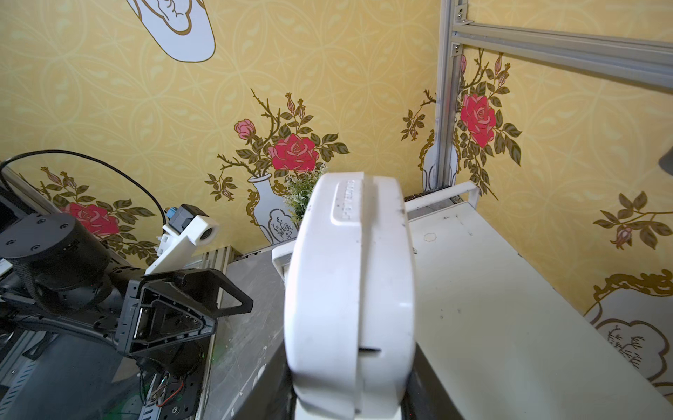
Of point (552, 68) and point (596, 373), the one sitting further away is point (552, 68).
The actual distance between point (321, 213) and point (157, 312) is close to 27.3 centimetres.
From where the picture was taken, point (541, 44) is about 37.5 centimetres away.
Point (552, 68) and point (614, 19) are 9.2 centimetres apart.
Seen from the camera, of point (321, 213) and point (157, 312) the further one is point (157, 312).
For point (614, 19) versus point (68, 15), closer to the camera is point (614, 19).
